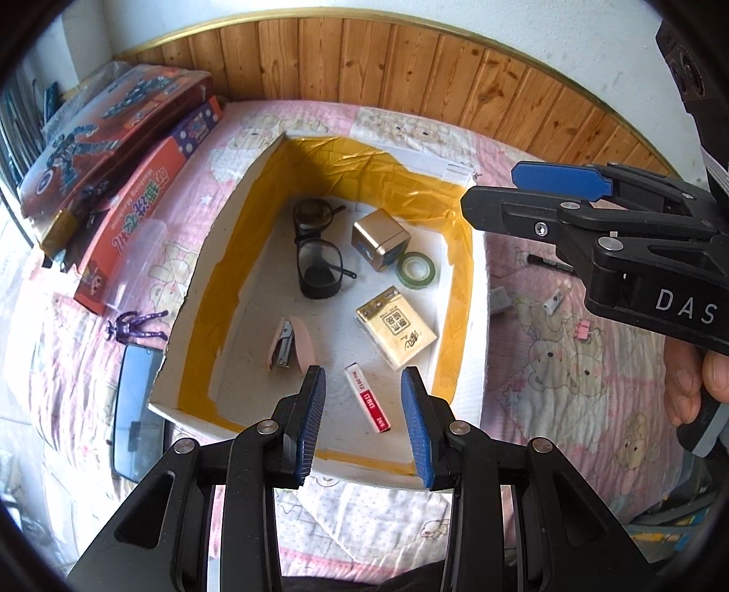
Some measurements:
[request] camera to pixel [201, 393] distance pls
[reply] 22.4 cm
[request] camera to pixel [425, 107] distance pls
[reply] 49.0 cm
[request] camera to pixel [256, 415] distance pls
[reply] 25.7 cm
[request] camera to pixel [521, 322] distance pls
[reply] 33.0 cm
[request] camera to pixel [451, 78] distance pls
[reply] 40.9 cm
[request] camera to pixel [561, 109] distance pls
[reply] 38.1 cm
